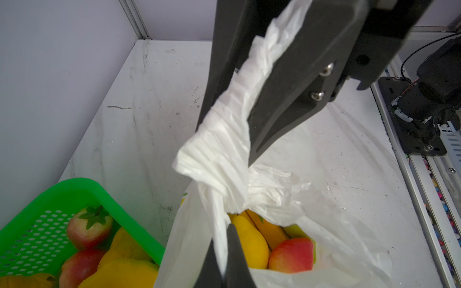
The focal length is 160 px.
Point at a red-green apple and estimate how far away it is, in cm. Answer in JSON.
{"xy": [292, 257], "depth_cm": 21.0}
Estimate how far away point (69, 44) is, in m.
0.375
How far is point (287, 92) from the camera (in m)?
0.062
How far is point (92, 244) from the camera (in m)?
0.258
